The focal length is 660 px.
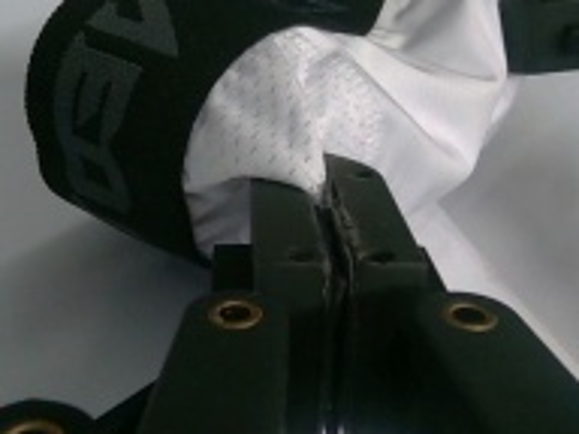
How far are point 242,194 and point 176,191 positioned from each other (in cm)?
1.2

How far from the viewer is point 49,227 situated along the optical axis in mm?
187

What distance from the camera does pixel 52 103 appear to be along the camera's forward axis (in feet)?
0.37

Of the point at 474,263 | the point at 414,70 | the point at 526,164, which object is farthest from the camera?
the point at 526,164

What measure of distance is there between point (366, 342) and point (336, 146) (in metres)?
0.04

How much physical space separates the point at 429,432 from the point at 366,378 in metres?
0.01

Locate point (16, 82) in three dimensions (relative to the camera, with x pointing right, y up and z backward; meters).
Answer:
(-0.085, 0.042, -0.198)

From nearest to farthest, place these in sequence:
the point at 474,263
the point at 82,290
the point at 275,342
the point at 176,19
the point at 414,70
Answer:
the point at 275,342
the point at 176,19
the point at 414,70
the point at 82,290
the point at 474,263

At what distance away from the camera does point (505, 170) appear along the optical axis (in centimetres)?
31.3

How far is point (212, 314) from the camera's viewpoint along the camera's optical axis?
73mm

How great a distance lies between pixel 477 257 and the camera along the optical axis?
28.0 centimetres

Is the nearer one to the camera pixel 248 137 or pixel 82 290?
pixel 248 137

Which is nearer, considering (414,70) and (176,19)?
(176,19)

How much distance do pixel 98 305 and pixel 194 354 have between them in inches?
5.12

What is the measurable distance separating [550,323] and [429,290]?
228mm

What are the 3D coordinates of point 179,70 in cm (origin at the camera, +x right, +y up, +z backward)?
(-1.7, 2.3, -10.0)

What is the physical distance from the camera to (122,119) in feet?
0.35

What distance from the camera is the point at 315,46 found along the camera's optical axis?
0.10 meters

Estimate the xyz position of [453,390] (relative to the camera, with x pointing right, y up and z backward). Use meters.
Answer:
(0.016, -0.016, -0.065)

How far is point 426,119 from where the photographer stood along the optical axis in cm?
15.9

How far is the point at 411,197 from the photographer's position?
0.16m
